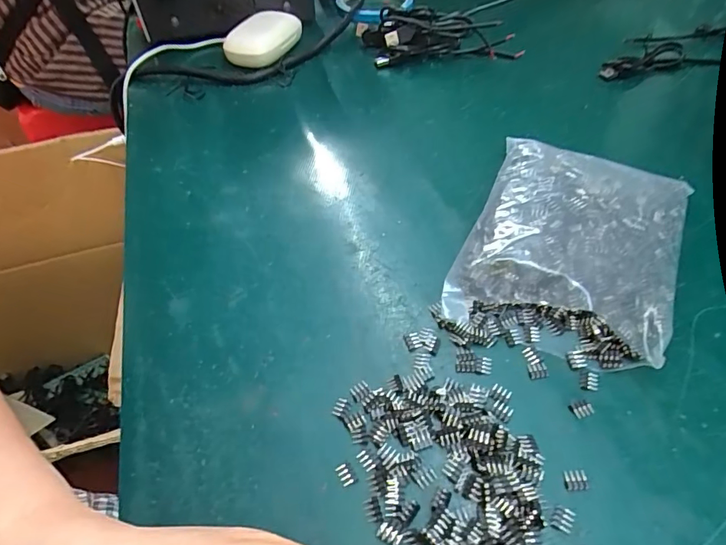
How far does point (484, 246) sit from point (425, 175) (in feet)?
0.314

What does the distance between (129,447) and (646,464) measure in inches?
9.47

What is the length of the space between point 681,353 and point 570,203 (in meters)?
0.100

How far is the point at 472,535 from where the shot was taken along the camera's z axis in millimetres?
187

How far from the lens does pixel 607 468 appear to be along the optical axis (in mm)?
205

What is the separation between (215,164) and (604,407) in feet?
1.019

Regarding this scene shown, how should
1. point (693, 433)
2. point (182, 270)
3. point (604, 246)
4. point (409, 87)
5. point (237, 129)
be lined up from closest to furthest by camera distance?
point (693, 433), point (604, 246), point (182, 270), point (237, 129), point (409, 87)

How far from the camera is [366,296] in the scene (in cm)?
27.3

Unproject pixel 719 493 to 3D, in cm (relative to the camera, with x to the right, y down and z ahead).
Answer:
(15.5, 9.6, 19.7)

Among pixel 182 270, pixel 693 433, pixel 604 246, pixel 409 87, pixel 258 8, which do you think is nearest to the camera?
pixel 693 433

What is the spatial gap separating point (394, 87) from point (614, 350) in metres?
0.319

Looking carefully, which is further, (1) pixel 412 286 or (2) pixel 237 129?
(2) pixel 237 129

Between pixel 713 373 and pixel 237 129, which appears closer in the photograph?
pixel 713 373

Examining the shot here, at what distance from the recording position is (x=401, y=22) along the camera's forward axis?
0.459m

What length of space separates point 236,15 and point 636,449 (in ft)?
1.610

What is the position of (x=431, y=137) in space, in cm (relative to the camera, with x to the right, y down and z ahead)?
(5.6, -11.1, 37.5)

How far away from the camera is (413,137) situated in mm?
376

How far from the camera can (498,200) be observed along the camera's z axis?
0.954 feet

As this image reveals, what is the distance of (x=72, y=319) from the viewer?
862 millimetres

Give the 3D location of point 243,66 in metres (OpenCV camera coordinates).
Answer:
(-0.119, -0.204, 0.451)

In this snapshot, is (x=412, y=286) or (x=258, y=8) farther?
(x=258, y=8)

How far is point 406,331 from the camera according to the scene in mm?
255

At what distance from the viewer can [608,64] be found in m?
0.427
